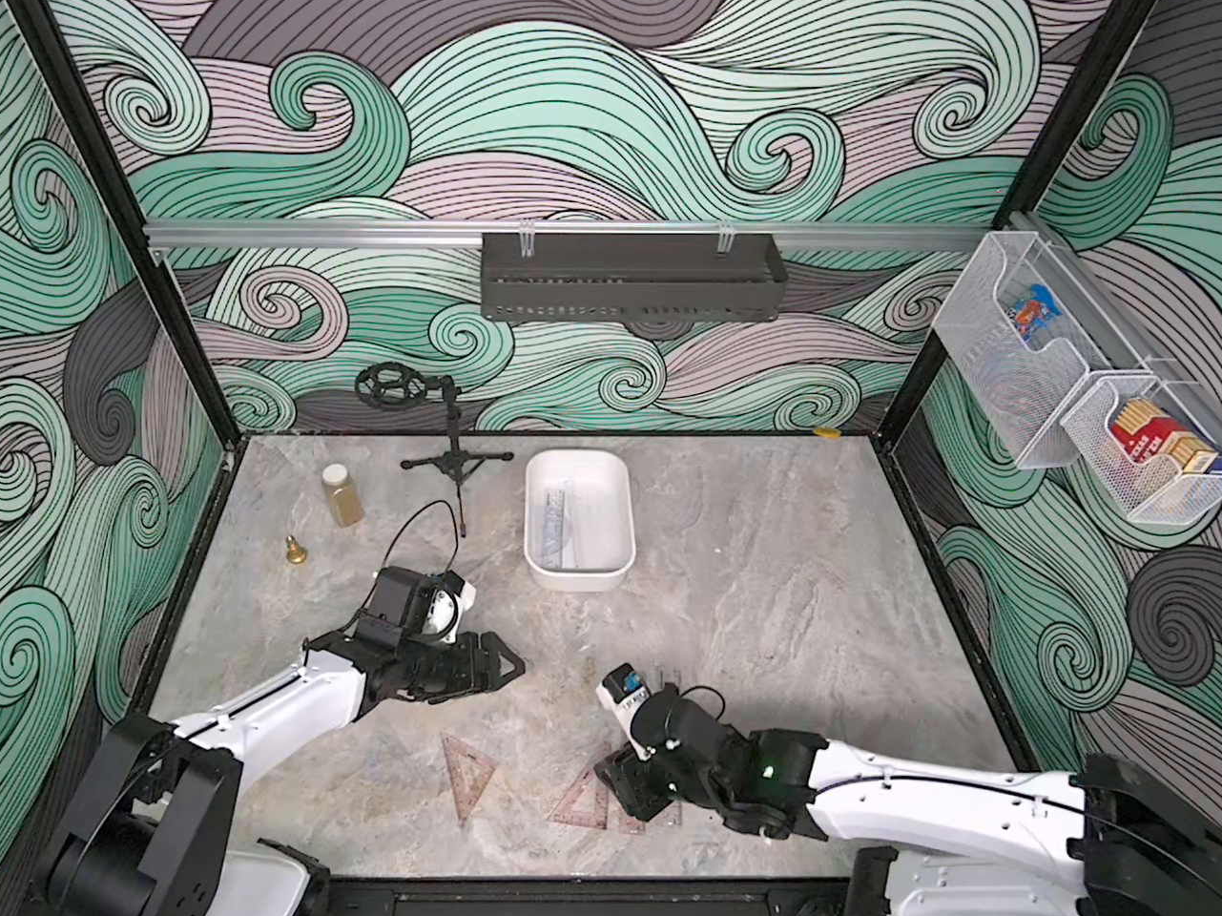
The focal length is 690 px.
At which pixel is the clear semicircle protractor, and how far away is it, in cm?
(555, 524), 110.7 cm
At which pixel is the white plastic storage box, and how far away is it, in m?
(581, 504), 1.136 m
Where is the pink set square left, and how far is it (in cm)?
(470, 773), 85.6 cm
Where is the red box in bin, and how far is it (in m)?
(1149, 435), 0.670 m
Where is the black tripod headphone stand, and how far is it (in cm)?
(392, 385), 95.5 cm
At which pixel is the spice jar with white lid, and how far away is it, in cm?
(346, 510), 108.7 cm
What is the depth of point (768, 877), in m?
0.795
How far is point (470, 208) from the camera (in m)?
0.971
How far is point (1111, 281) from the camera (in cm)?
80.3
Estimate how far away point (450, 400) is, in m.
1.015
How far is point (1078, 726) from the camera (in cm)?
85.7
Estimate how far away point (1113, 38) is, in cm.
77.9
